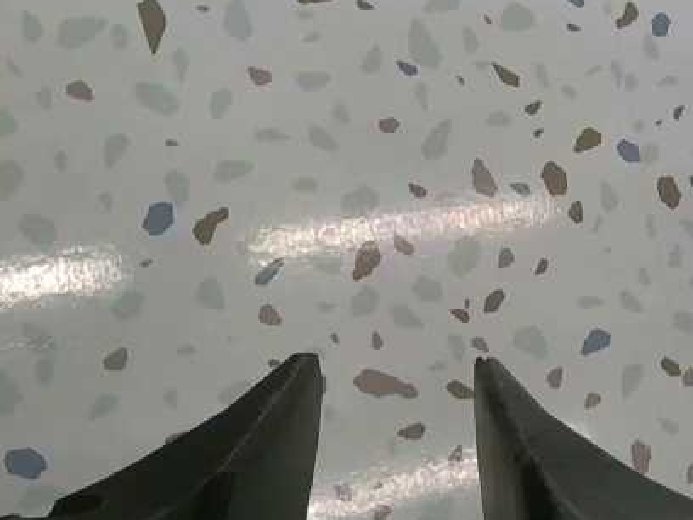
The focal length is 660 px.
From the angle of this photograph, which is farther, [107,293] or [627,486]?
[107,293]

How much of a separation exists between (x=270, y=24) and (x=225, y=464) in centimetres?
27.5

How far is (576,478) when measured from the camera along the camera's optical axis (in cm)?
7.8

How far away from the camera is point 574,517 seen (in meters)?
0.064

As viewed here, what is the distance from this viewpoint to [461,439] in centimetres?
31.7

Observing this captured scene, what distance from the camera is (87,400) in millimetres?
294

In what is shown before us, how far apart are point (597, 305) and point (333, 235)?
0.470 ft

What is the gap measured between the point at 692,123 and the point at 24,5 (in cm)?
34.3

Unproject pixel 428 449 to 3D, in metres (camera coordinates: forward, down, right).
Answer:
(0.314, 0.091, 0.040)

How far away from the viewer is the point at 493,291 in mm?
328

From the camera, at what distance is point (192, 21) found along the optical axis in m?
0.318

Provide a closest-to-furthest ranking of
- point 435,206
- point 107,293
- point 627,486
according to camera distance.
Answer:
point 627,486, point 107,293, point 435,206

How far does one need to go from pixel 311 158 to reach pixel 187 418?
5.13 inches

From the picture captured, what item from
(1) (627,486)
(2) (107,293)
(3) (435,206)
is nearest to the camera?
(1) (627,486)

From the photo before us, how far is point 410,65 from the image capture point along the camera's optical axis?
0.333 metres

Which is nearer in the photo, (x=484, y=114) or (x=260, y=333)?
(x=260, y=333)

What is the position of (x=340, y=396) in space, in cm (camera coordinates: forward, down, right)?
(31.1, 6.3, -0.2)

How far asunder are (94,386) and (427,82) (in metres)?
0.209

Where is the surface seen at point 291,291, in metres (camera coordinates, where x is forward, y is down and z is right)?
(0.312, 0.014, -0.025)

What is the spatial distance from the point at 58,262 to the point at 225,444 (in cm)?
22.9

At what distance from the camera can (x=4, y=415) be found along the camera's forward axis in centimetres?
28.9

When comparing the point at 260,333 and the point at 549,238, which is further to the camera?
the point at 549,238

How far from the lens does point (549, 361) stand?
12.95 inches
